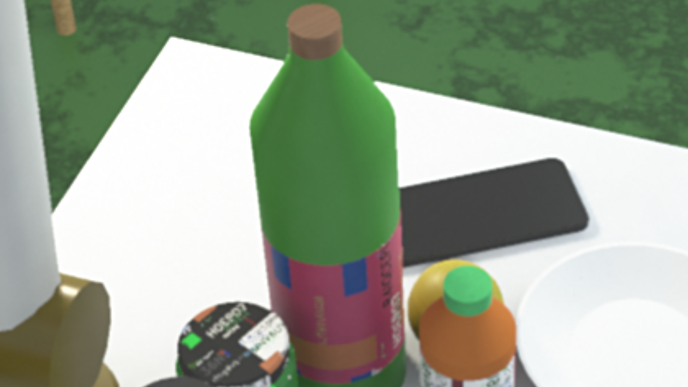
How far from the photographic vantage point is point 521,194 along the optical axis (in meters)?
1.292

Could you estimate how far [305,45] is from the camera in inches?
38.13

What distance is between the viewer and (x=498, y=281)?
4.084 ft

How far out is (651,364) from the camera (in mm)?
1180

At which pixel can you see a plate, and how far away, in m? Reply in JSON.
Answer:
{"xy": [641, 338], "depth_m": 1.197}

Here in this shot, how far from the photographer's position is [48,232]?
102.9 centimetres

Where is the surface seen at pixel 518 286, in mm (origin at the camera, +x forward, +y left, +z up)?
(1241, -124, -66)

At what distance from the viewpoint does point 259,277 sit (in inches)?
49.56

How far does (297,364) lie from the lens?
1138mm

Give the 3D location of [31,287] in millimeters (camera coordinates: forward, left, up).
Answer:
(1034, 184, -55)

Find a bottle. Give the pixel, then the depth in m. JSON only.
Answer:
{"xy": [331, 220], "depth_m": 1.027}

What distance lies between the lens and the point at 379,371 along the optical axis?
3.749 ft
